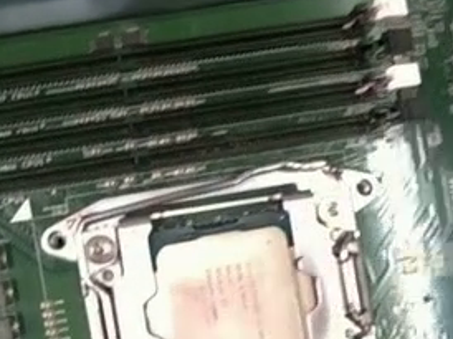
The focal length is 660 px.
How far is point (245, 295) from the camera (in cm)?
19.1
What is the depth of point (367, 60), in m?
0.196
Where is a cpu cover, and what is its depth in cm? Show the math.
Position in the image: (343, 267)
Edge pixels: (91, 330), (363, 281)
Size in pixels = √((363 - 91)² + (330 - 281)²) = 276 px
Physical size ≈ 8.2 cm
Distance = focal length × physical size / size in pixels = 660 × 8.2 / 276 = 19.6 cm
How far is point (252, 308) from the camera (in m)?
0.191
